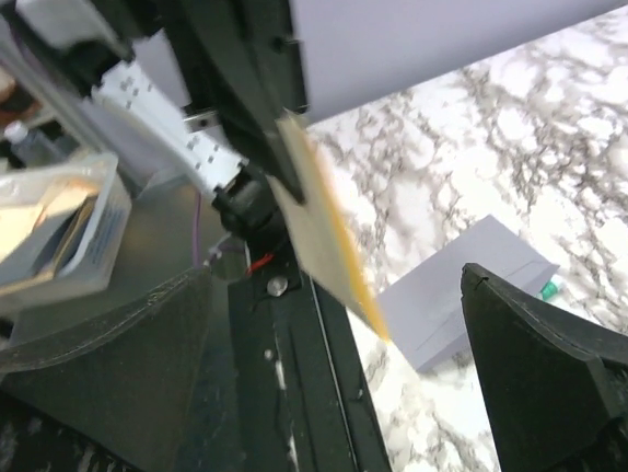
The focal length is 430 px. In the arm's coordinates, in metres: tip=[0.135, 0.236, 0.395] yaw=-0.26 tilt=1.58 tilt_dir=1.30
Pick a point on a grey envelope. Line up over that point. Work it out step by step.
Grey envelope: at (421, 304)
Spot straight below the gripper: (357, 316)
Offset right in the image ~ 0.001 m
Offset up in the image ~ 0.192 m
Image right, in the arm's axes = (cos(yaw), sin(yaw)) = (cos(-0.26), sin(-0.26)) = (0.966, -0.257)
Image up, in the arm's axes = (-sin(yaw), cos(yaw)) = (0.257, 0.966)
Move = offset right * image right + offset up * image up = 0.001 * (0.966, -0.257) + 0.192 * (0.257, 0.966) = (0.050, 0.185) m
New position = tip + move = (0.135, 0.236) + (0.050, 0.185) = (0.185, 0.421) m
Length of the move = sqrt(0.050**2 + 0.185**2) = 0.192 m
Lined up before moving (within 0.02 m)? 0.192 >= 0.02, so no
